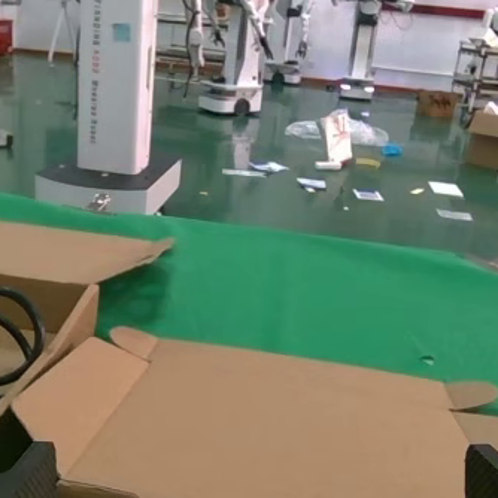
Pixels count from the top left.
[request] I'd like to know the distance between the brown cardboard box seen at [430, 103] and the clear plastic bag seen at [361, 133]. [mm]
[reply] 1833mm.
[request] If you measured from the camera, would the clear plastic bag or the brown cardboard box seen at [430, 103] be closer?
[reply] The clear plastic bag.
